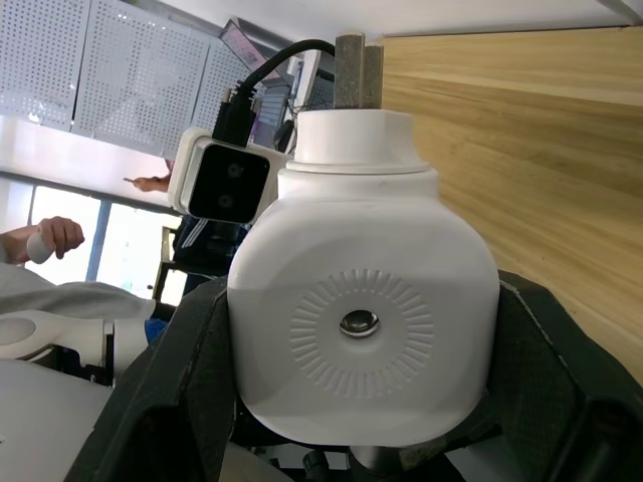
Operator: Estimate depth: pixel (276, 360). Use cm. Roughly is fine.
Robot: It's 8cm away.
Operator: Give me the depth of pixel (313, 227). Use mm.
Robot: Somewhere near 75mm.
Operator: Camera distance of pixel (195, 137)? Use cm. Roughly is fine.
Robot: Roughly 21cm.
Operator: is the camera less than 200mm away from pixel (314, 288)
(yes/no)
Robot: yes
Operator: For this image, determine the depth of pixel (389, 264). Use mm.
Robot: Looks like 77mm.
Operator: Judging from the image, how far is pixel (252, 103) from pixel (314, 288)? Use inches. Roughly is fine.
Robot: My estimate is 7in.
